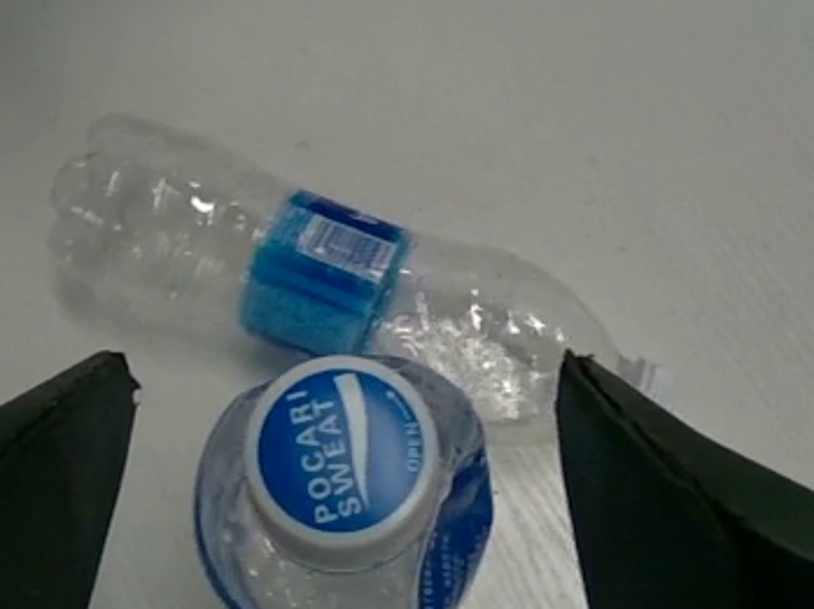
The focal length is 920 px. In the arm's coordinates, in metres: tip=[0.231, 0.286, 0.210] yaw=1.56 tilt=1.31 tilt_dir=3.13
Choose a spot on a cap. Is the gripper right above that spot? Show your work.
Cap: pixel (341, 435)
Where the gripper would land: (342, 376)
Gap right in the picture ≈ 0.001 m
Gap up in the picture ≈ -0.011 m
Picture right, in the arm's axes = (cos(yaw), sin(yaw)) = (cos(1.56), sin(1.56)) = (0.011, 1.000)
Picture up, in the arm's axes = (-sin(yaw), cos(yaw)) = (-1.000, 0.011)
Move = gap right · picture right + gap up · picture up = 0.001 · (0.011, 1.000) + (-0.011) · (-1.000, 0.011) = (0.011, 0.001) m
Target = tip + move = (0.231, 0.286) + (0.011, 0.001) = (0.242, 0.287) m
Distance to move = √(0.011² + 0.001²) = 0.011 m
Lined up (within 0.02 m)? 0.011 < 0.02, so yes
